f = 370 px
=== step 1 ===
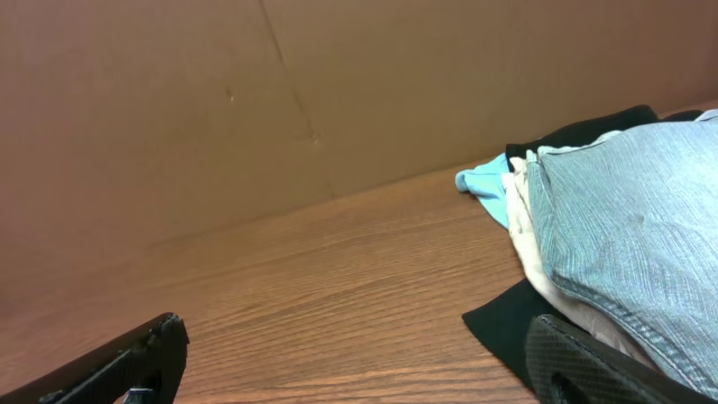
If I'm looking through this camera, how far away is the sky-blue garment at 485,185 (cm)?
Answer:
approx. 48.6cm
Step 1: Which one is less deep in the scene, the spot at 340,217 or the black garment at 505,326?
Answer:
the black garment at 505,326
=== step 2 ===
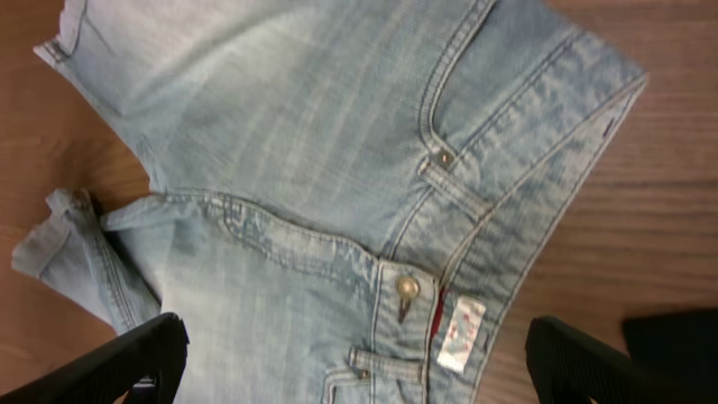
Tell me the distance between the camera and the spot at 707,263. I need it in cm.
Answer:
approx. 18.9cm
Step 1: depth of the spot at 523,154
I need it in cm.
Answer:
approx. 51.8cm
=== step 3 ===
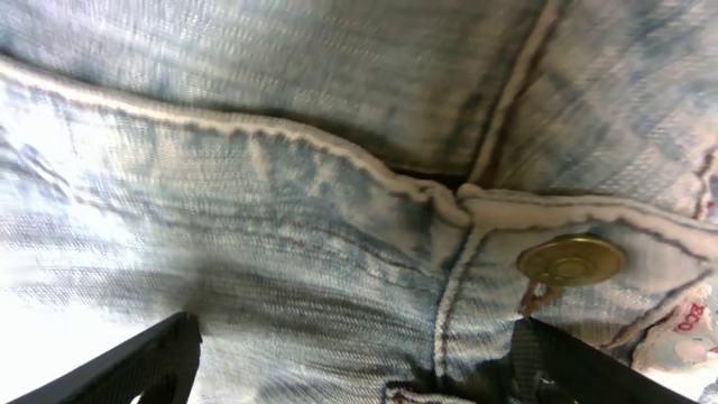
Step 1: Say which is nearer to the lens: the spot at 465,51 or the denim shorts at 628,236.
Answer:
the denim shorts at 628,236
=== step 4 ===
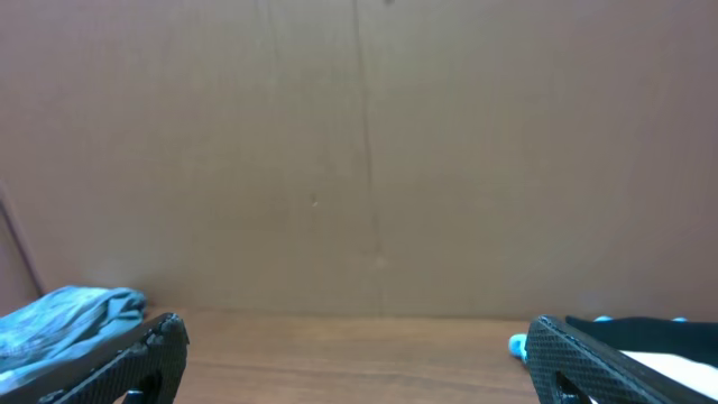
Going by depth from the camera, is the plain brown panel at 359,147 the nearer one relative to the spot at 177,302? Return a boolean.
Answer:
true
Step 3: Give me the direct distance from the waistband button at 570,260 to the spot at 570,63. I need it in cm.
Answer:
approx. 4.1cm
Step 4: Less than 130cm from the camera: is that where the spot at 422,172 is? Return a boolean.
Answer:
true
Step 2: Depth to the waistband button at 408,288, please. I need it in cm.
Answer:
approx. 25.7cm
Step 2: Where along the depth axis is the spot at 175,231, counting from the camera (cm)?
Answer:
approx. 34.5cm
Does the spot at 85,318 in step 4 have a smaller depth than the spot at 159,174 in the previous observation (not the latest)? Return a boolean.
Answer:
false
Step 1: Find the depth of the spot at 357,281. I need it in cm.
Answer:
approx. 42.3cm
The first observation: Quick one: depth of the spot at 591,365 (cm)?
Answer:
approx. 7.0cm
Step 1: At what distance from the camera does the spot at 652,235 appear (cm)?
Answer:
approx. 25.8cm
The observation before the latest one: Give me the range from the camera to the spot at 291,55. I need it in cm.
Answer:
approx. 6.4cm
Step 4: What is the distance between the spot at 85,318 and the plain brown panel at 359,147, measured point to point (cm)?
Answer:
approx. 58.7cm
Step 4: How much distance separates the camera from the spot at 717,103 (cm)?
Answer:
approx. 46.6cm
